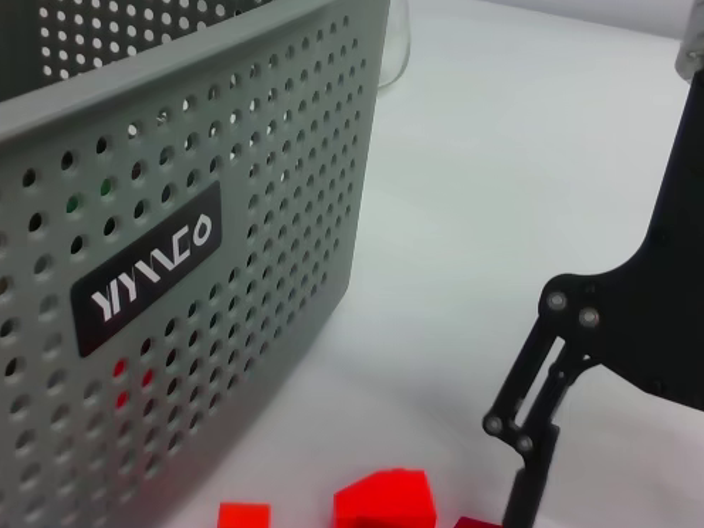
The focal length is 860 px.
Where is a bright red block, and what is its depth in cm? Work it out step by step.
Pixel: (243, 517)
Edge pixels: (217, 522), (268, 522)
Apparent span = 268 - 217 = 51 px
Physical span: about 1.5 cm
Distance = focal length * physical span / apparent span = 860 * 1.5 / 51 = 25.3 cm
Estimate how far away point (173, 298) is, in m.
0.229
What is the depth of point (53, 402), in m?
0.197
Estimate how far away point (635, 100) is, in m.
0.646
